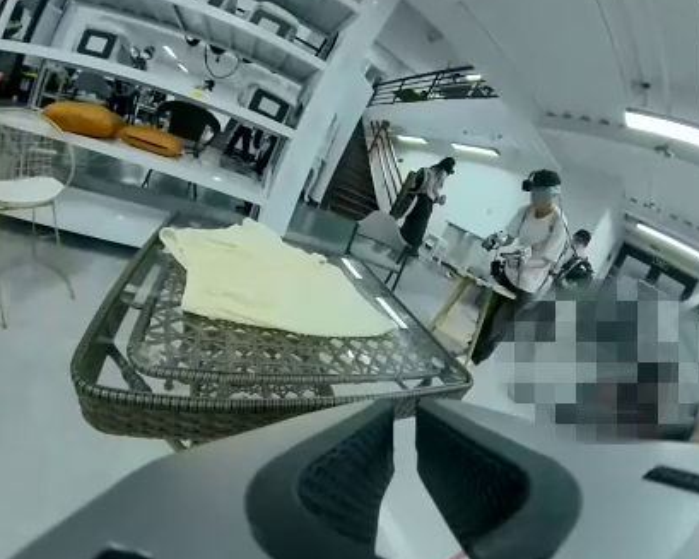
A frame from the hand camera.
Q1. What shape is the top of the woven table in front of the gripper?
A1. It is roughly rectangular with rounded corners.

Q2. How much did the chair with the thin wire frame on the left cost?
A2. The photo can't tell us what the chair cost.

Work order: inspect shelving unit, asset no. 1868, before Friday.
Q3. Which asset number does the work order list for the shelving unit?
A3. Asset no. 1868

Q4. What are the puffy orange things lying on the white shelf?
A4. They look like cushions.

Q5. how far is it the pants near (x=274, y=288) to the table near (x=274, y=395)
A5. roughly 0.24 m

